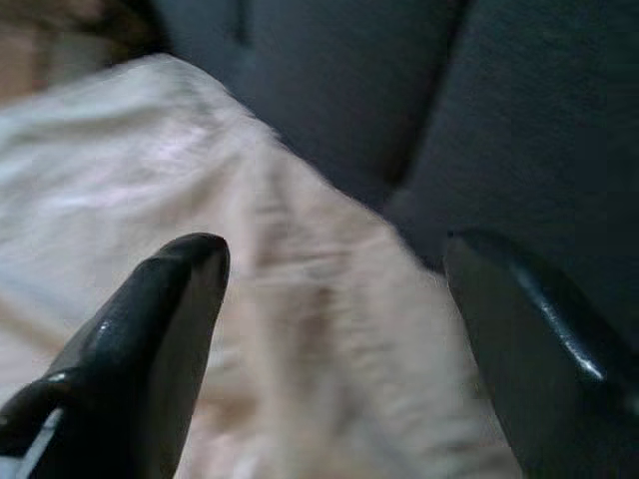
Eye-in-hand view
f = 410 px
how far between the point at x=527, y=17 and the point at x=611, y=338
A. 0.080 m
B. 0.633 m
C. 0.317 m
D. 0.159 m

D

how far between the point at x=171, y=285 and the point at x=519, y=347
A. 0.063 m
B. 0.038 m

A

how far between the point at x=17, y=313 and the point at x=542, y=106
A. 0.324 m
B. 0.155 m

A

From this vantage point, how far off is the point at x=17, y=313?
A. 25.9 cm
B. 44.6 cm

A

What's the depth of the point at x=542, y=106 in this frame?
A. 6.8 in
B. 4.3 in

A

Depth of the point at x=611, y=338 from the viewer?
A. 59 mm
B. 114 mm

A

